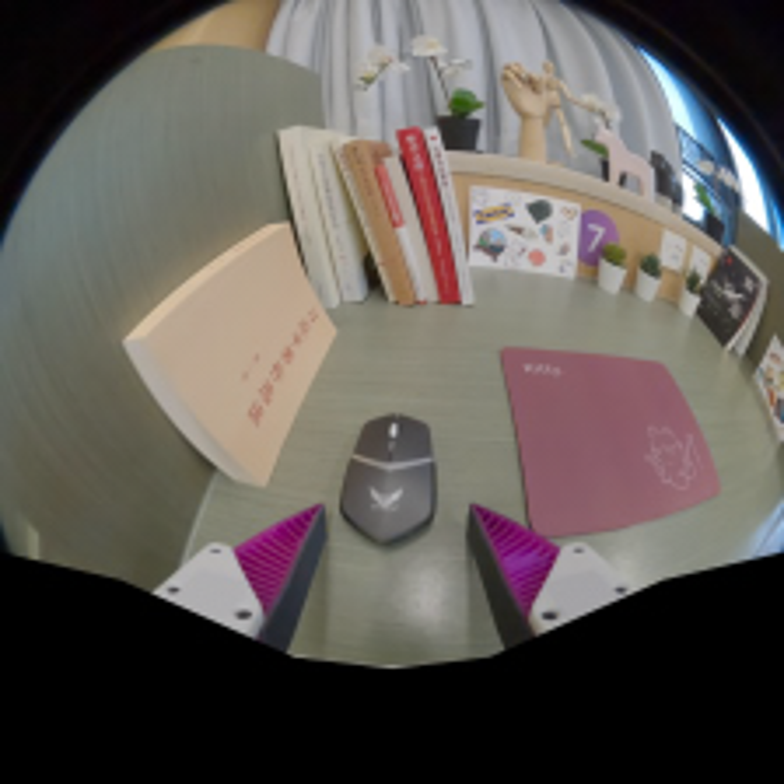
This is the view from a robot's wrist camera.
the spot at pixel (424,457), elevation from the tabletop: 1.0 inches
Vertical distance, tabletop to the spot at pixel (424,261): 2.5 inches
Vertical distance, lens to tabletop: 8.1 inches
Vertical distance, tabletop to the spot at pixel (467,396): 0.0 inches
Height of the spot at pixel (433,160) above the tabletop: 7.8 inches
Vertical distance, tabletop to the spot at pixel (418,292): 0.8 inches
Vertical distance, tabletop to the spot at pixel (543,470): 0.0 inches
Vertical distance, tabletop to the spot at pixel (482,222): 3.3 inches
